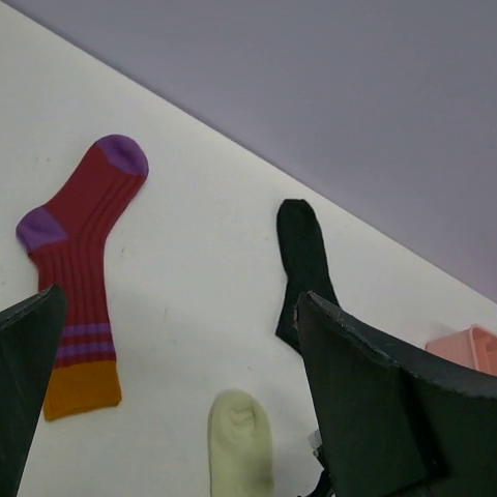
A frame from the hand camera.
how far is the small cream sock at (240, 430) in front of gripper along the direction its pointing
5.4 centimetres.
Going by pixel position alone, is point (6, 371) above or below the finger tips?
Below.
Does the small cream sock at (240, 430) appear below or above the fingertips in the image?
Below.
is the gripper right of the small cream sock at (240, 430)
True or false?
False.
